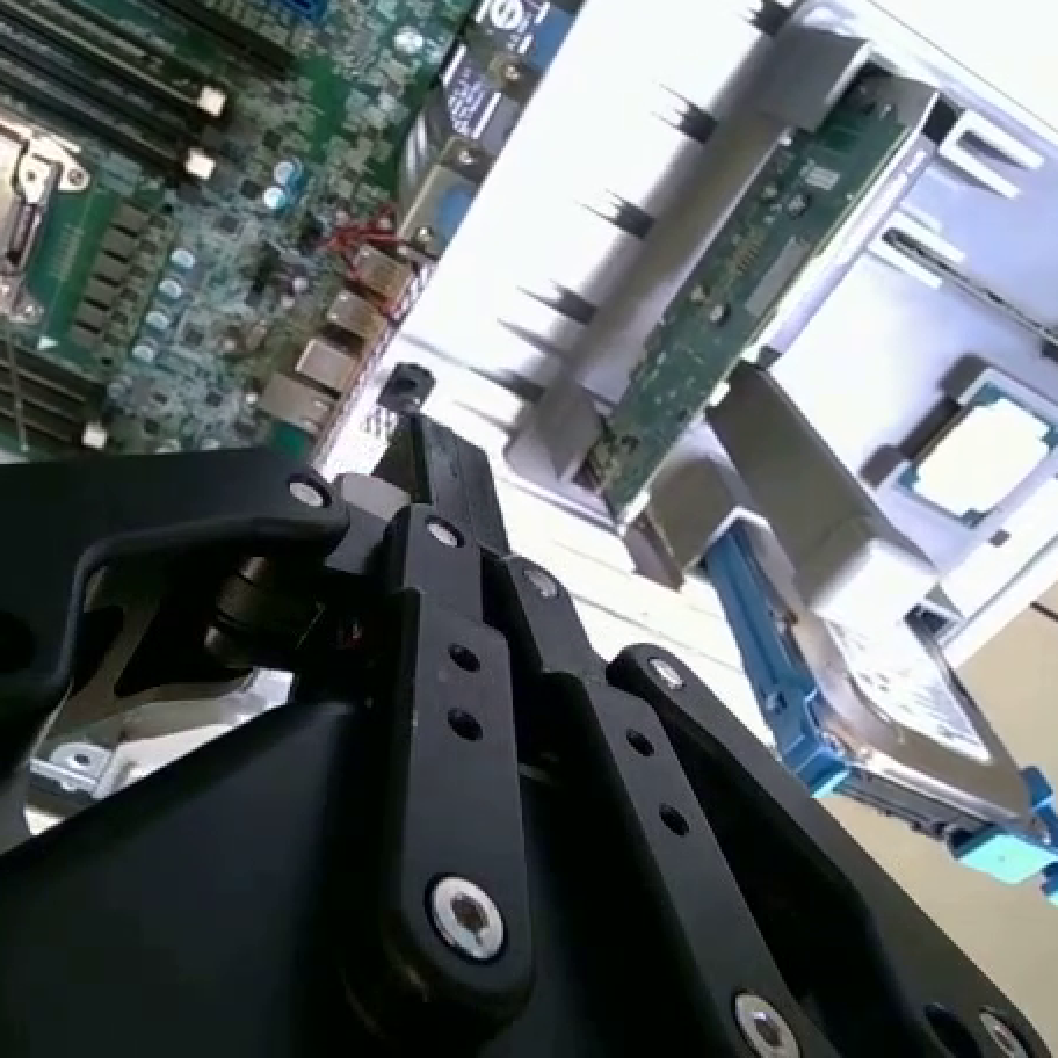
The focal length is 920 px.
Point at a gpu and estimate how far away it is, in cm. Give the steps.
Location: (715, 328)
Endpoints: (592, 475), (883, 87)
Size in pixels = sqrt((883 - 592)**2 + (475 - 87)**2) = 485 px
Real size ~ 15.4 cm
Depth = focal length * real size / size in pixels = 920 * 15.4 / 485 = 29.2 cm
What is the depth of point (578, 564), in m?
0.43
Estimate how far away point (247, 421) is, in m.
0.37
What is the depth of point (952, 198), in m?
0.34
